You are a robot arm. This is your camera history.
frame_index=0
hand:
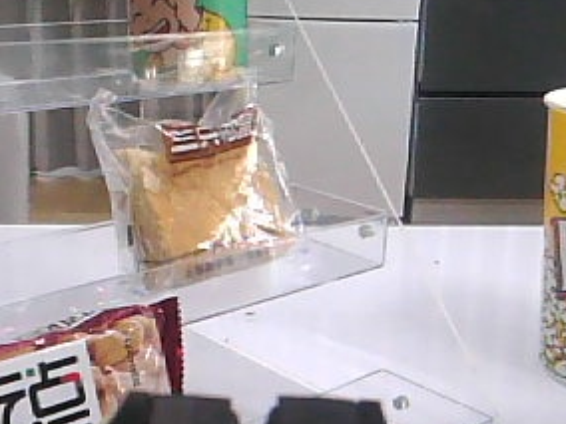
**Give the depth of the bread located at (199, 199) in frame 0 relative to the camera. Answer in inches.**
18.2

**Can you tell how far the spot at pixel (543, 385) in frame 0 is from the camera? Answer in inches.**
24.4

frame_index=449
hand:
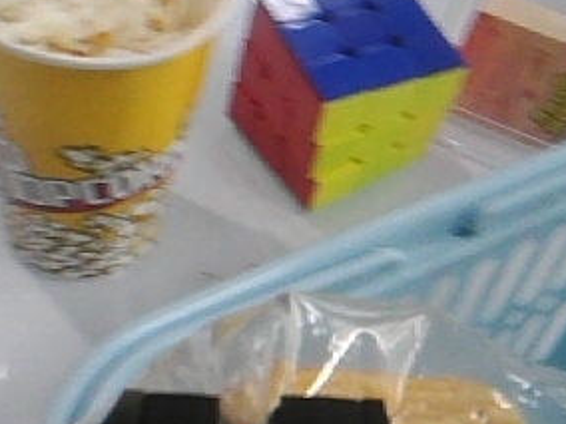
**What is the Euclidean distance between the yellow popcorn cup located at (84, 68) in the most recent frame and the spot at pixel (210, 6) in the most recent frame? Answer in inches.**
2.6

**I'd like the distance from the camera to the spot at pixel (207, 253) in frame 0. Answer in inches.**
18.3

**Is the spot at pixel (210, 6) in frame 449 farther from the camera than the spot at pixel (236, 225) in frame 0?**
No

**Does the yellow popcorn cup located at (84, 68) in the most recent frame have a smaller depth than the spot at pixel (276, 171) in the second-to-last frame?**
Yes

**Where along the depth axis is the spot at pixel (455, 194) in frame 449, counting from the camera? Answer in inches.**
13.5

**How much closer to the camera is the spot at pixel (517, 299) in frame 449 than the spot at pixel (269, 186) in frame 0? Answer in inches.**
2.9

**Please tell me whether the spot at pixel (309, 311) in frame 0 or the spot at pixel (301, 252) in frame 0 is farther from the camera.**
spot at pixel (309, 311) in frame 0

